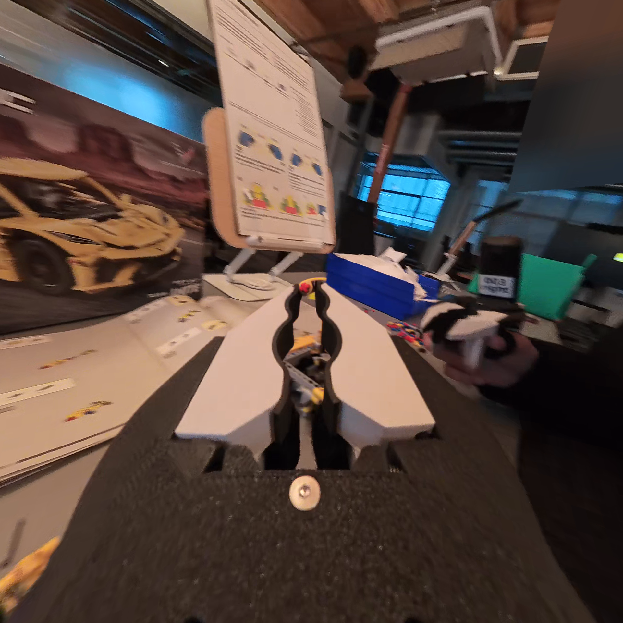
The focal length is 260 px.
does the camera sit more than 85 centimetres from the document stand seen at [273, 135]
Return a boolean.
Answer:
False
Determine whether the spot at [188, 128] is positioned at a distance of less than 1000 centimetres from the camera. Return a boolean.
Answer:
True
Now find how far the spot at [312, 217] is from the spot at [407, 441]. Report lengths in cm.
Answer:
62.0 centimetres
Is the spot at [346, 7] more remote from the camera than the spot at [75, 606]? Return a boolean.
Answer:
True
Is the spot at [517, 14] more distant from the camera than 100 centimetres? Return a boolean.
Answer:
True
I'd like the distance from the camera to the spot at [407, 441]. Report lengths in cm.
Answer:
6.3 centimetres
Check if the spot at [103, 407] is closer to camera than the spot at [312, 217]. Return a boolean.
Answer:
True
